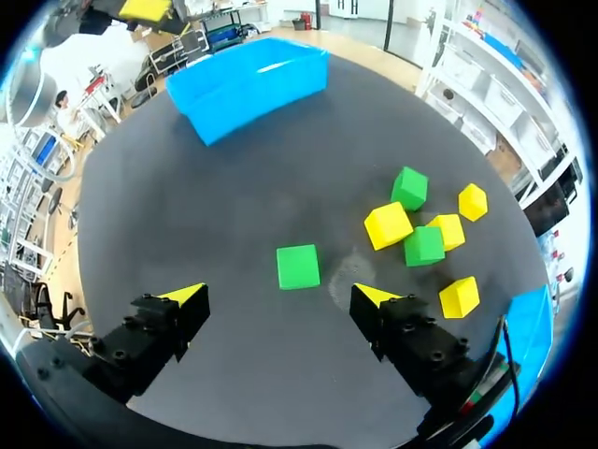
How far is the lone green cube at [297, 267] from where the picture was taken? Measure in cm. Format: JSON Answer: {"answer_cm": 13.2}
Estimate depth: point [217, 131]. Measure in cm. Format: JSON Answer: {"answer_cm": 22.7}
I need to know which is nearer the camera, point [135, 150] or point [322, 61]. Format: JSON Answer: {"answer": "point [322, 61]"}
